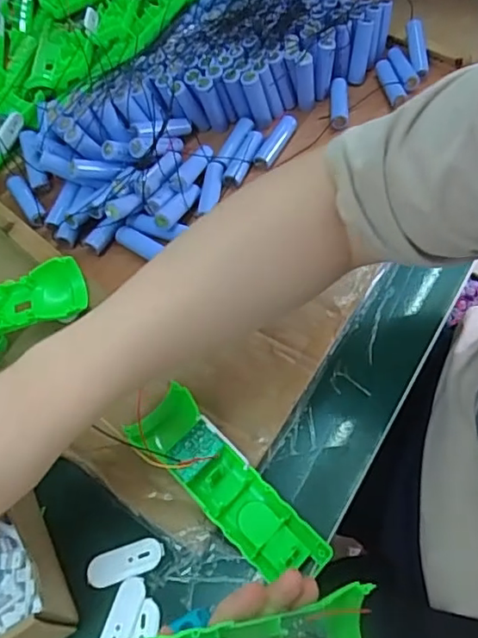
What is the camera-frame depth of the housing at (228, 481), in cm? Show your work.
Opposite edges: (158, 403), (315, 575)
Physical size across the line of sight ≈ 16.0 cm
Size in pixels = √((315 - 158)² + (575 - 403)²) = 233 px
Focal length ≈ 560 px
Depth = focal length · physical size / size in pixels = 560 · 16.0 / 233 = 38.5 cm
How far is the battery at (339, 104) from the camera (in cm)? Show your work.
Opposite edges: (339, 77), (339, 130)
Physical size across the line of sight ≈ 5.7 cm
Size in pixels = 130 - 77 = 53 px
Depth = focal length · physical size / size in pixels = 560 · 5.7 / 53 = 60.2 cm
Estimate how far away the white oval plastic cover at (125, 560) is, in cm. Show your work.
Opposite edges: (86, 577), (164, 549)
Physical size across the line of sight ≈ 5.5 cm
Size in pixels = √((164 - 86)² + (577 - 549)²) = 83 px
Depth = focal length · physical size / size in pixels = 560 · 5.5 / 83 = 37.1 cm
